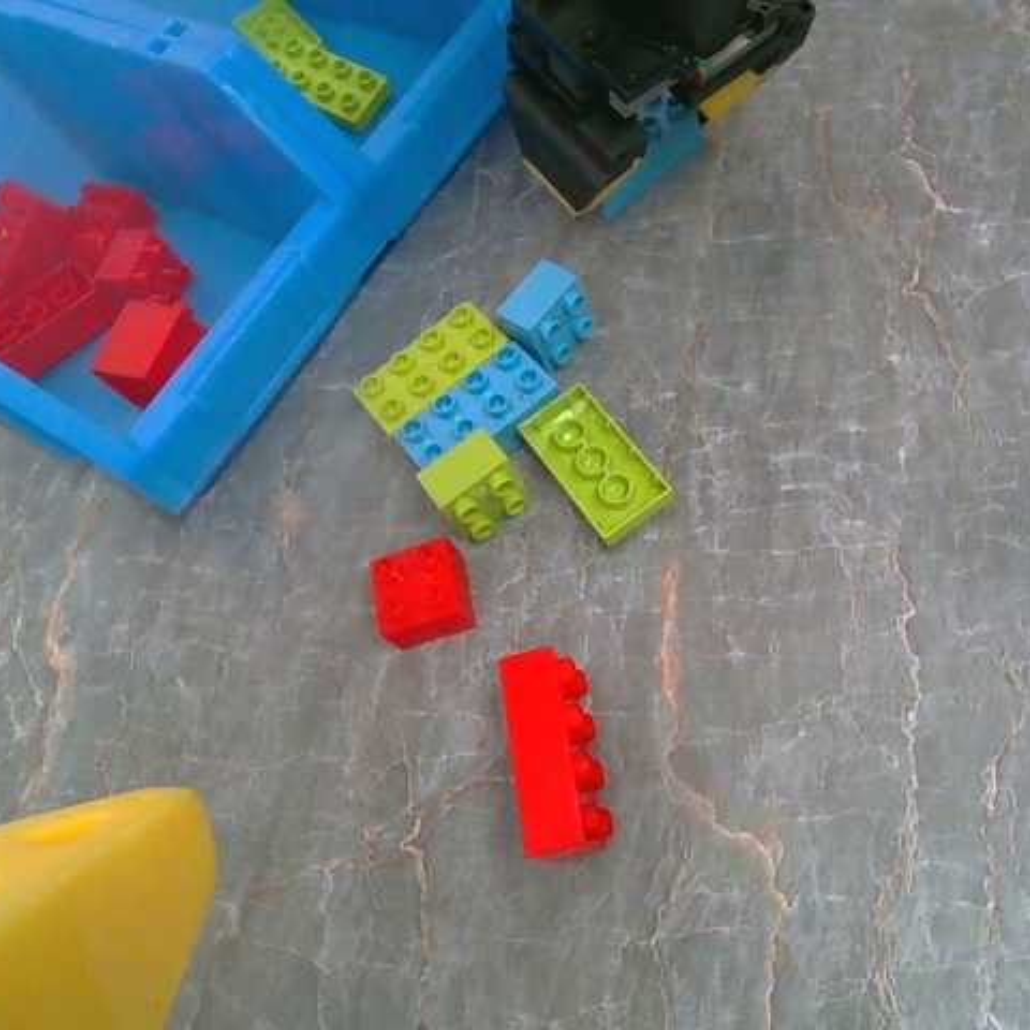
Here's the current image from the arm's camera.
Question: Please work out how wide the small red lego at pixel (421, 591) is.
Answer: 35 millimetres

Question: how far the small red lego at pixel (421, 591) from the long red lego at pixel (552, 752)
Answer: 81 millimetres

